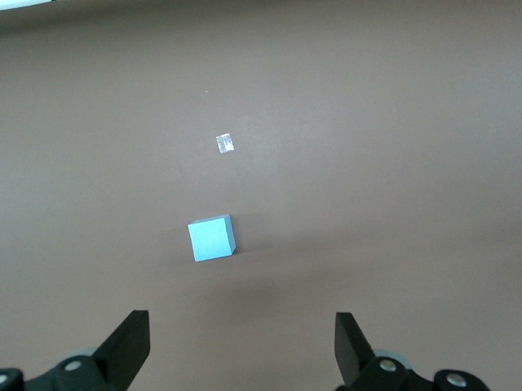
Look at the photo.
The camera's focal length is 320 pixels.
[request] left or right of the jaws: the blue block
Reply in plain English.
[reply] Pretty sure it's left.
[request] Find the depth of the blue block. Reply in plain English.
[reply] 20 inches or so.
